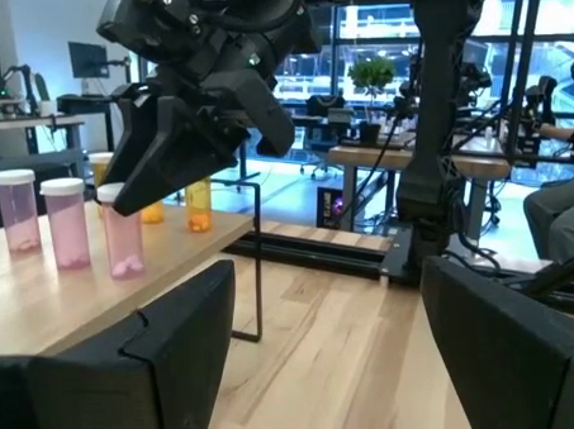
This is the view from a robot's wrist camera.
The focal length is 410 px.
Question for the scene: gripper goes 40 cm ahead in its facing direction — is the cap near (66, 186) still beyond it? No.
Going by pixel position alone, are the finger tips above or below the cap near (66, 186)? Below.
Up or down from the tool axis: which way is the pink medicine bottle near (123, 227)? Down.
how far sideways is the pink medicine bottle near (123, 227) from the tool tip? 12.3 cm to the left.
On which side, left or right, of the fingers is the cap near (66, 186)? Left.
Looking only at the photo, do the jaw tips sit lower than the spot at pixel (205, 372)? No.
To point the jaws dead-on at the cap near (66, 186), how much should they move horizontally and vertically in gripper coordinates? 16.0 cm to the left, 2.6 cm down.
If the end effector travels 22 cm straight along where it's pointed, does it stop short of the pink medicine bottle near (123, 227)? No.
